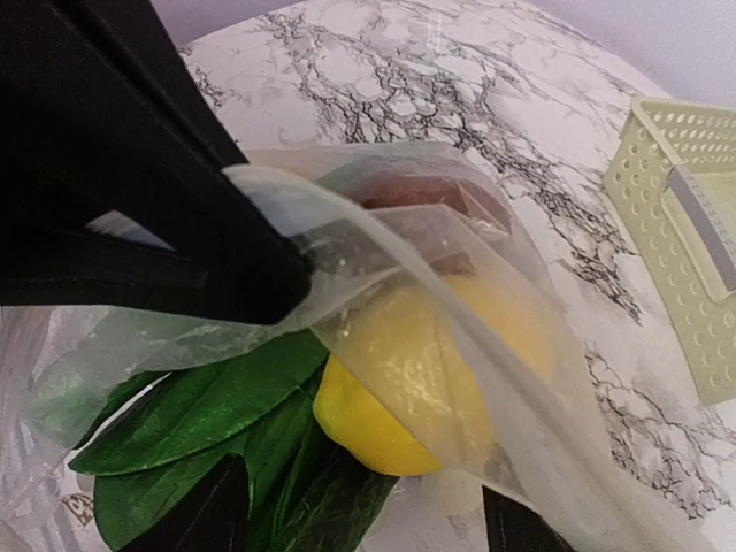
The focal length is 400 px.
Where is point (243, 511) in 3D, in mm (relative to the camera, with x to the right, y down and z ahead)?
(-31, 63, 89)

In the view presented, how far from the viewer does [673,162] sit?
178 mm

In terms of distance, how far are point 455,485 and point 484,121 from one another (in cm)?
28.0

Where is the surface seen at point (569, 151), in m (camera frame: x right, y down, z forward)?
(0.180, -0.104, 0.295)

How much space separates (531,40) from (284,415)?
0.487 meters

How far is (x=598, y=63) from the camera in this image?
1.229ft

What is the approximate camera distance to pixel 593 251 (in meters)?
0.246

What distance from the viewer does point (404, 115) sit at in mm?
318

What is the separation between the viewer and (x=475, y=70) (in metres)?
0.354

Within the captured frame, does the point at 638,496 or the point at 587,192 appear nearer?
the point at 638,496

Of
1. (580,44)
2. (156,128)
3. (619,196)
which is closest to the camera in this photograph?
(156,128)

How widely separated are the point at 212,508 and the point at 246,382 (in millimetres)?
56

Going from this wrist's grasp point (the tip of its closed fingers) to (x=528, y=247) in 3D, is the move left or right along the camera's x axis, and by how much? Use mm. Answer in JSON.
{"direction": "right", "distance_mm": 112}

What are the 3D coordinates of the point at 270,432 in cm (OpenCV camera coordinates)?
(-2.8, 5.1, 11.8)

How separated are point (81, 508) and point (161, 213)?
0.244 m

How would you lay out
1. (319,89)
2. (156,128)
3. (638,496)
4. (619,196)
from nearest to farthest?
(156,128)
(638,496)
(619,196)
(319,89)

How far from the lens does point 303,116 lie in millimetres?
324

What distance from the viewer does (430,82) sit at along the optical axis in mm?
344

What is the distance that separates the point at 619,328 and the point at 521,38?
36.6cm

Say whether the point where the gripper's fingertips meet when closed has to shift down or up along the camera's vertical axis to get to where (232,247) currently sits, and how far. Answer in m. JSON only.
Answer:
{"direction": "up", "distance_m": 0.055}

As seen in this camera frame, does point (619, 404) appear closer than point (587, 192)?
Yes

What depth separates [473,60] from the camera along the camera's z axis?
1.200ft

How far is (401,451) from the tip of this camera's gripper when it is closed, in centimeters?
1.2

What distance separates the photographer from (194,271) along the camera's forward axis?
6.3 cm

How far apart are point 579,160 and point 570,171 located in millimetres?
19

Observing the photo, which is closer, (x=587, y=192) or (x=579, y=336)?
(x=579, y=336)

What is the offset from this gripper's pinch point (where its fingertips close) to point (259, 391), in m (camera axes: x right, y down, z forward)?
(-0.034, -0.013, 0.030)
